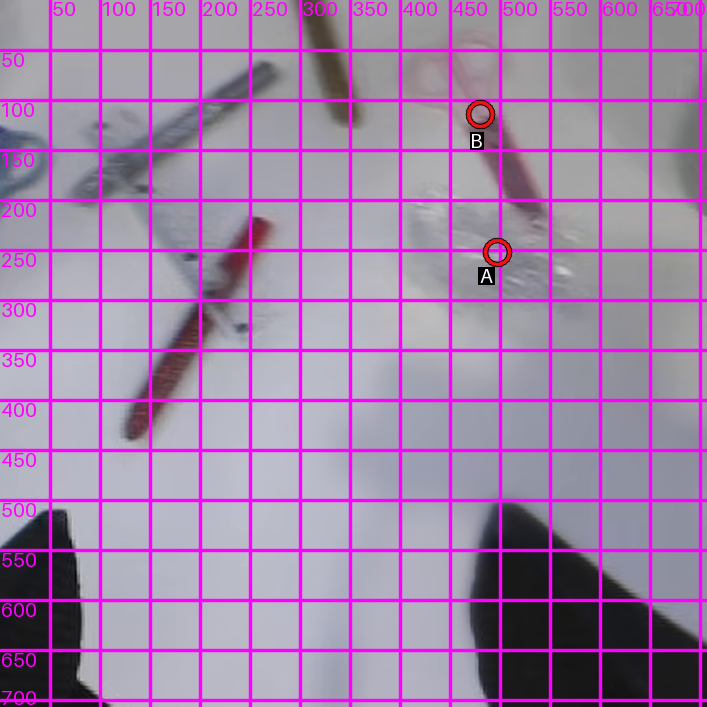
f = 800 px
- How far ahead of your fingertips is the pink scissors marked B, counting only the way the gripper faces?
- around 339 mm
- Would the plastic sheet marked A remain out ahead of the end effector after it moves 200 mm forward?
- yes
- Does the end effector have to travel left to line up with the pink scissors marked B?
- no
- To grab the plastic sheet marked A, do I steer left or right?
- right
